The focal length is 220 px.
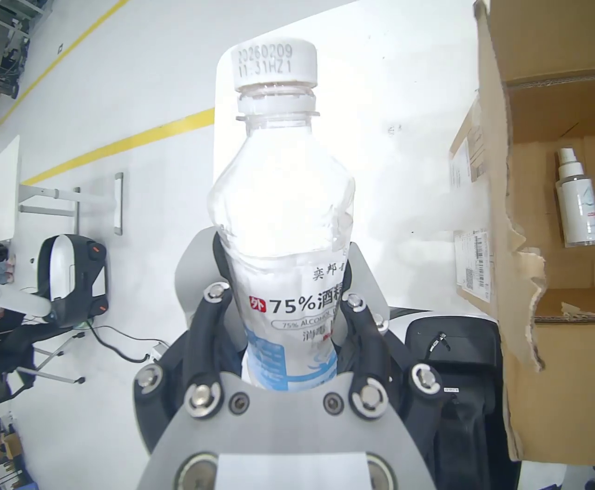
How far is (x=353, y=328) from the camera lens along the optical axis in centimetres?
8.2

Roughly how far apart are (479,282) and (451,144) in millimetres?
232

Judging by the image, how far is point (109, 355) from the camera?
1.73 meters

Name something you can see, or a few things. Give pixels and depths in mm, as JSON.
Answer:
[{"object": "bottle", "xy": [278, 208], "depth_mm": 74}]

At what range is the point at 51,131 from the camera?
1947 mm

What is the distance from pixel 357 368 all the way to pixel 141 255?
179.1cm

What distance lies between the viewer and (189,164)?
133.4 cm

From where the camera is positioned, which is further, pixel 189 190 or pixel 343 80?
pixel 189 190

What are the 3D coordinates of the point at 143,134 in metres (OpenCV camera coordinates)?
(-0.987, -0.762, 1.461)

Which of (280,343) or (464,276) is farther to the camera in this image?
(464,276)

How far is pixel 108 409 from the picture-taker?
1785 mm

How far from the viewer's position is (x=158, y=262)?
1.46 metres

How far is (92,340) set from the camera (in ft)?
5.95

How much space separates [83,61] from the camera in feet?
5.65

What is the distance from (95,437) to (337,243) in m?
3.15

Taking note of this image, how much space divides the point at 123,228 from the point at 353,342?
1.94m

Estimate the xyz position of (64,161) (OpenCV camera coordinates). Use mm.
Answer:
(-2008, -767, 1848)

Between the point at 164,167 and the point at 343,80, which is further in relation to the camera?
the point at 164,167
